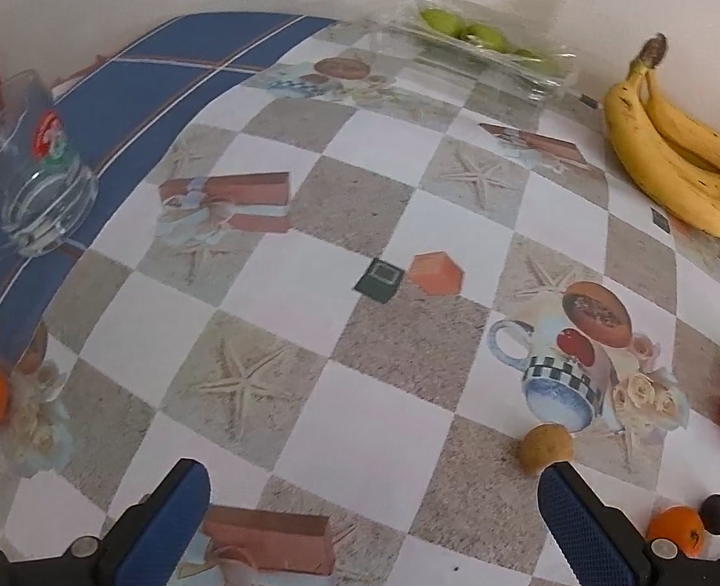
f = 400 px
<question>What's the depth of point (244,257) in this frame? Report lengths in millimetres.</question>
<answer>Around 217 mm</answer>
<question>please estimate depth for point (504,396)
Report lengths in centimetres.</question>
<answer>Around 18.3 cm</answer>
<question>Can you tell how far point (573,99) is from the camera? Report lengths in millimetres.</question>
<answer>Around 341 mm</answer>
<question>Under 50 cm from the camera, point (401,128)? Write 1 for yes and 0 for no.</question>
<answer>1</answer>
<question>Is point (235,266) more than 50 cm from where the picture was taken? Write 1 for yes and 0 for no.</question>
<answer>0</answer>
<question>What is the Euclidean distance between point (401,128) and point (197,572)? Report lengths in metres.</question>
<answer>Around 0.296 m</answer>
